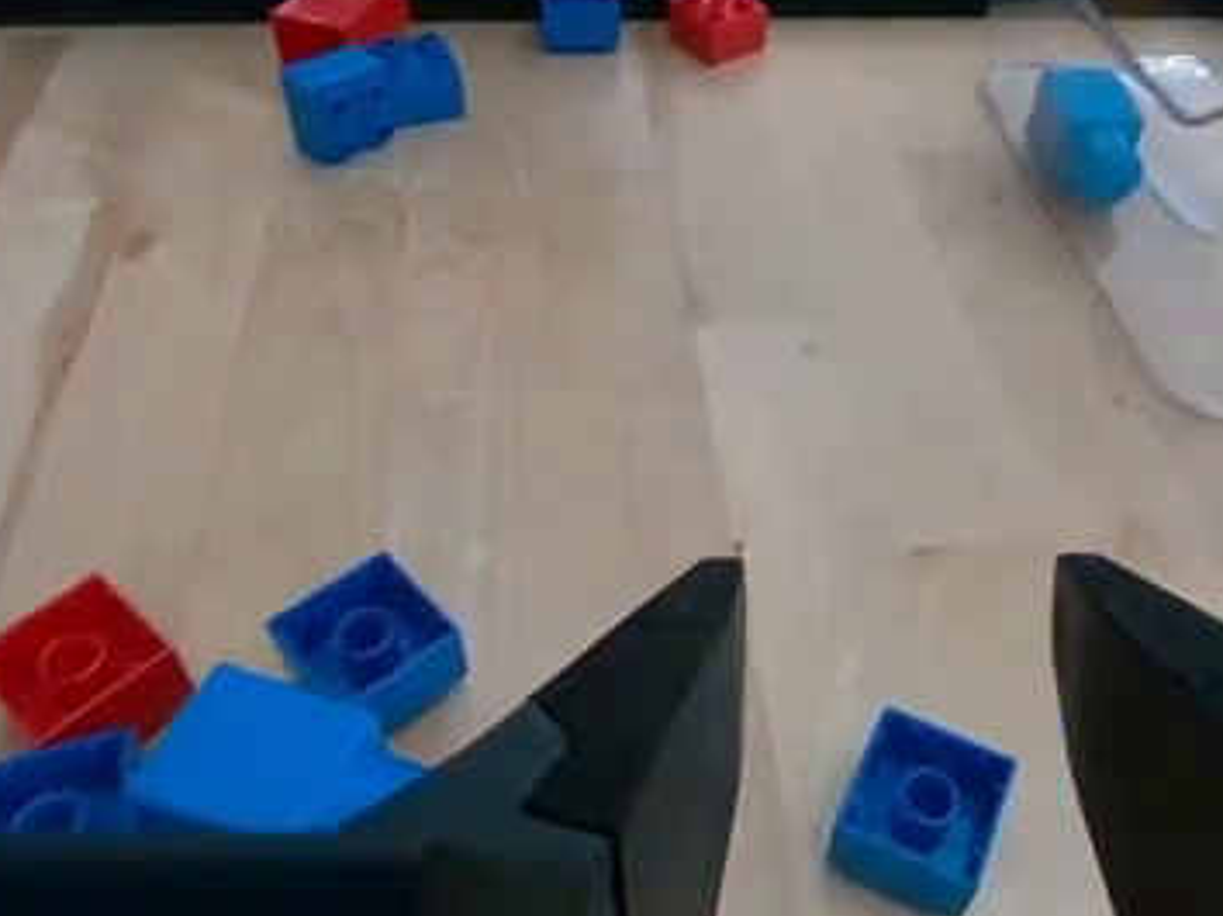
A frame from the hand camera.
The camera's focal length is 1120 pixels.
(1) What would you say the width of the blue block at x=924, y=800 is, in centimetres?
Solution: 3.3 cm
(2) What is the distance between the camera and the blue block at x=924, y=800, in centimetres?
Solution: Its depth is about 24.6 cm.
